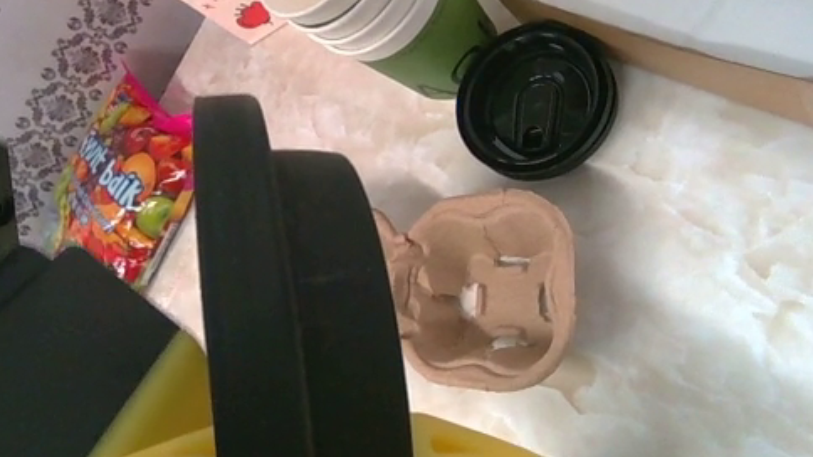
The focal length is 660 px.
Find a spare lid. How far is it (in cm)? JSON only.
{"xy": [538, 99], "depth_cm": 38.9}
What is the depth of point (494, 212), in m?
0.363
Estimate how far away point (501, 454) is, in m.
0.076
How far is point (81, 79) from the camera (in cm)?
71.9
